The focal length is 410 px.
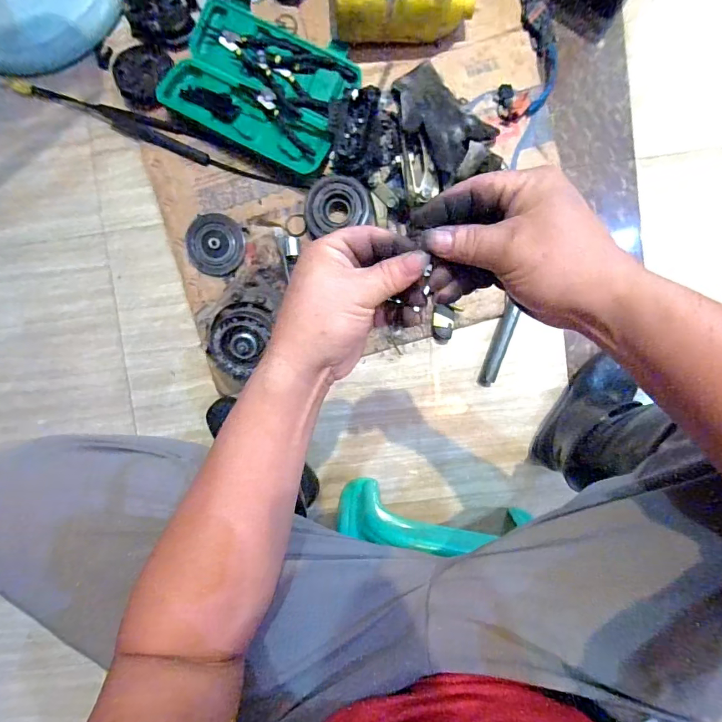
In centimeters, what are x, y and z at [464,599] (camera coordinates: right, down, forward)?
(9.5, 21.9, 34.9)

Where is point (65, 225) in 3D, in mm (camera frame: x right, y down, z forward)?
(-541, -240, 815)

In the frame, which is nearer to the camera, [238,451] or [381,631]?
[238,451]

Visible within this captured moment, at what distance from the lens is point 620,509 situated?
0.325 m

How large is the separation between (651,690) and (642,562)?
0.354ft

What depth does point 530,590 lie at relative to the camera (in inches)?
13.56

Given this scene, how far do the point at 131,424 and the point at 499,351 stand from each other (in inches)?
27.53

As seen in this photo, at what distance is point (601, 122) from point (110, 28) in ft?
2.898

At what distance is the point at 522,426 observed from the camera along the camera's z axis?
2.428 ft

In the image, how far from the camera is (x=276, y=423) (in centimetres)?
27.1

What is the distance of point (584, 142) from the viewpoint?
74.2 cm

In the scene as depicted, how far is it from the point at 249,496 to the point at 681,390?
275mm

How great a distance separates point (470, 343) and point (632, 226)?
1.169 ft

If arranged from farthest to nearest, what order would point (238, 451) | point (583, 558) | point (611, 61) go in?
1. point (611, 61)
2. point (583, 558)
3. point (238, 451)

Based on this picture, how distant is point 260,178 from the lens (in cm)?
78.4

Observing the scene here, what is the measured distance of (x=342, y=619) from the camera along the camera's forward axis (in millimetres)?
368

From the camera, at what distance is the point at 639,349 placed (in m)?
0.237

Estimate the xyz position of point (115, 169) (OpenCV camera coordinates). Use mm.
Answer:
(-446, -342, 816)

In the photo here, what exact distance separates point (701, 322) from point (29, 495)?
446mm

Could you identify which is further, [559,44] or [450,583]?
[559,44]

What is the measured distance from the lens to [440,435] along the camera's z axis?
2.416 feet

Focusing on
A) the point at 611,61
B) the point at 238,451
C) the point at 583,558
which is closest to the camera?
the point at 238,451
